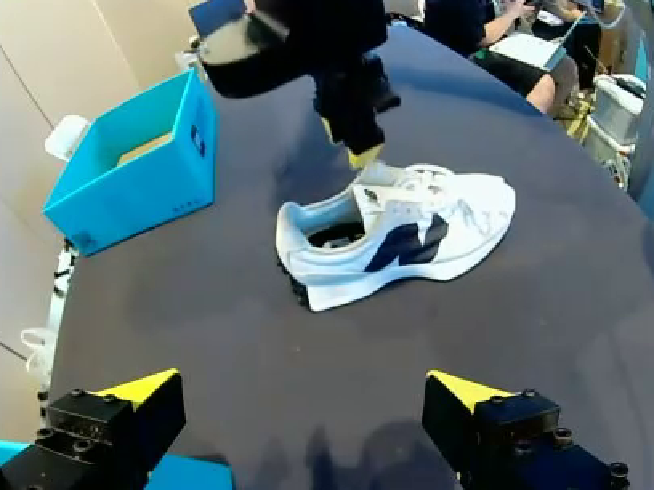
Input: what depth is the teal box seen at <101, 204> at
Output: 49.9 centimetres
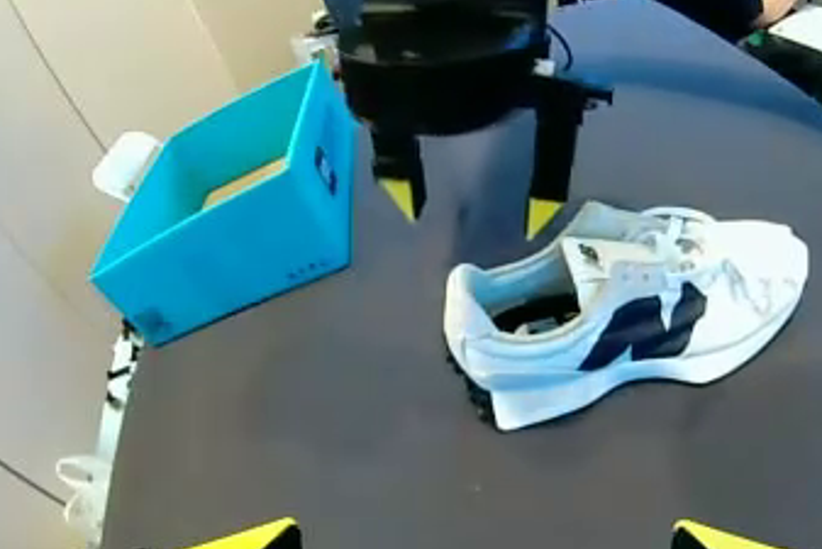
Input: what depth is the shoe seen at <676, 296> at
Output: 32.7 centimetres
